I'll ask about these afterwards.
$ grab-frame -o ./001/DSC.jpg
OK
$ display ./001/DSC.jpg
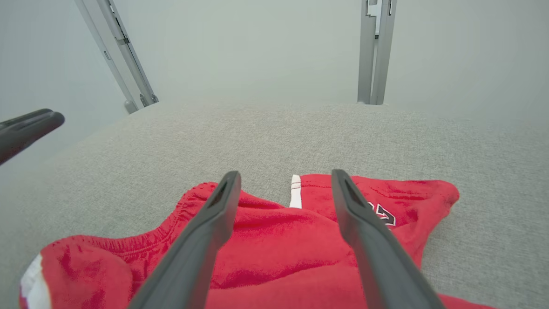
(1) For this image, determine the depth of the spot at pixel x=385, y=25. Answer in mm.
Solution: 562 mm or so.
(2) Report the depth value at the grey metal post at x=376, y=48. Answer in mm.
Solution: Estimated at 604 mm.
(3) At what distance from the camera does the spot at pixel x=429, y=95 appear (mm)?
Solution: I'd estimate 597 mm.
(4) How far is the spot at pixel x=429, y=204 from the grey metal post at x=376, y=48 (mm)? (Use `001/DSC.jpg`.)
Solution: That's roughly 565 mm.
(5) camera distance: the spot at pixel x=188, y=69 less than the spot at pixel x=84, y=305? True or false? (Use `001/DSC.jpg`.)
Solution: false
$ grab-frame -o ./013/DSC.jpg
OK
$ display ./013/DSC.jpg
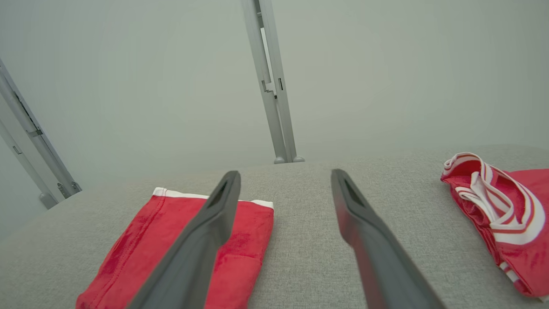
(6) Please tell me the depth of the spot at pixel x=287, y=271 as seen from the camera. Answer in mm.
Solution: It's roughly 238 mm from the lens.
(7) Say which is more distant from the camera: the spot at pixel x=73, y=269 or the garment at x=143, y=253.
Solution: That's the spot at pixel x=73, y=269.
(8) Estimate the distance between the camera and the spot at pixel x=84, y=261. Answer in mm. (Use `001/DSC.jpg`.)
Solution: It's about 143 mm away.
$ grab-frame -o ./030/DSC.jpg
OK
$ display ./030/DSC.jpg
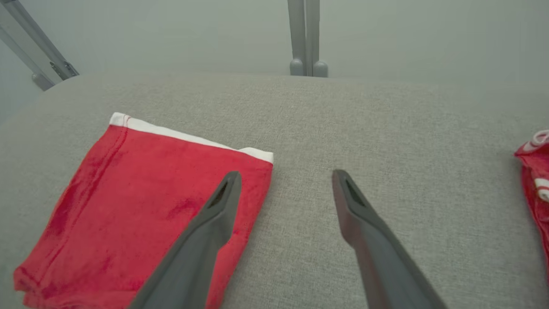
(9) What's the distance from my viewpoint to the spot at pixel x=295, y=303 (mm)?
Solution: Close to 167 mm.
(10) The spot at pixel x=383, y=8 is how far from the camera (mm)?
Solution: About 491 mm from the camera.
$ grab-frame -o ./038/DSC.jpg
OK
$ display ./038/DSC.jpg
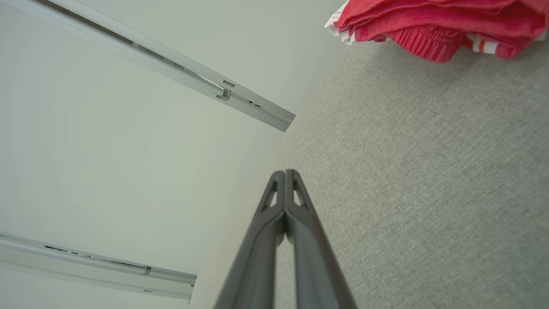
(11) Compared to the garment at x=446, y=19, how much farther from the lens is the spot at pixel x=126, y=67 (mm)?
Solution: Around 514 mm, I think.
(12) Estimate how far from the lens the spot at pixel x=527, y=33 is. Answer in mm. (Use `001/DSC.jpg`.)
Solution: Roughly 442 mm.
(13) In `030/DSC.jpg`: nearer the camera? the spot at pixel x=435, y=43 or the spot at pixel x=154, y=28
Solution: The spot at pixel x=435, y=43 is closest.
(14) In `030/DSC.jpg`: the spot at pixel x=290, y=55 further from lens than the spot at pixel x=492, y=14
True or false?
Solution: true
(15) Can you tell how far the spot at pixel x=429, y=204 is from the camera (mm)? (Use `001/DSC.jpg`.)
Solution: 162 mm.
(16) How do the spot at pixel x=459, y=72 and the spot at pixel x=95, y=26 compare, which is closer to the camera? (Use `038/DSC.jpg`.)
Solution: Should be the spot at pixel x=459, y=72.
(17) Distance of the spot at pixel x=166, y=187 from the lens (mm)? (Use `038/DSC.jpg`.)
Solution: 897 mm.
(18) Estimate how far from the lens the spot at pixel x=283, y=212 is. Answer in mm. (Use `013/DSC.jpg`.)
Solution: Roughly 321 mm.
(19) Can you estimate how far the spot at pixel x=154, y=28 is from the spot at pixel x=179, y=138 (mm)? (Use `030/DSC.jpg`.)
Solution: Close to 692 mm.
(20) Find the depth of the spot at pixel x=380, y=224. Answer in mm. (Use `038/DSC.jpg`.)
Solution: Roughly 176 mm from the viewpoint.
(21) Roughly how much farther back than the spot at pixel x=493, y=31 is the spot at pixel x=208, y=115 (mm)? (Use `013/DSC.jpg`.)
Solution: Depth difference is 256 mm.
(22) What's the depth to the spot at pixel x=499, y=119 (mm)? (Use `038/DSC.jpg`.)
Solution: The spot at pixel x=499, y=119 sits about 134 mm away.
